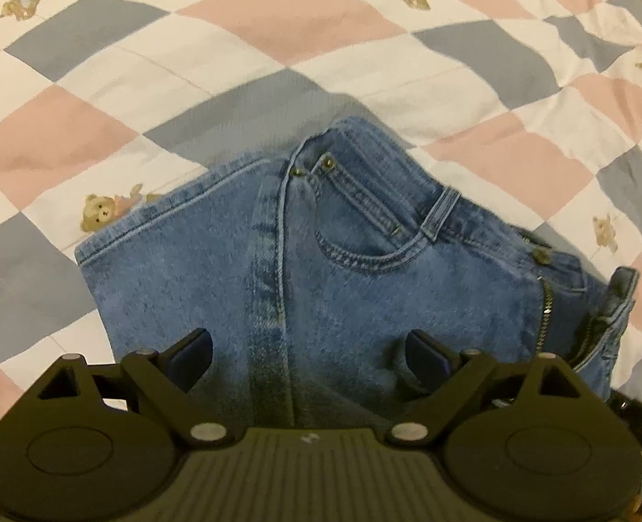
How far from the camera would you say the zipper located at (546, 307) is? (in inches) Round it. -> The distance between the lens and the zipper located at (546, 307) is 7 in.
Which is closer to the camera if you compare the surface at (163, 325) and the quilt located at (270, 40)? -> Looking at the surface at (163, 325) and the quilt located at (270, 40), the camera sits closer to the surface at (163, 325).
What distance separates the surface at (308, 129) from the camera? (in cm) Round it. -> From where the picture was taken, the surface at (308, 129) is about 26 cm away.
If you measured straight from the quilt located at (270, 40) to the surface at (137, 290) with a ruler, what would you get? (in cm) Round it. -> The distance from the quilt located at (270, 40) to the surface at (137, 290) is 24 cm.
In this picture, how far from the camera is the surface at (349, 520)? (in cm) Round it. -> From where the picture was taken, the surface at (349, 520) is about 4 cm away.
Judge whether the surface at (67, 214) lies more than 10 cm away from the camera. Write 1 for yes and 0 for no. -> 1
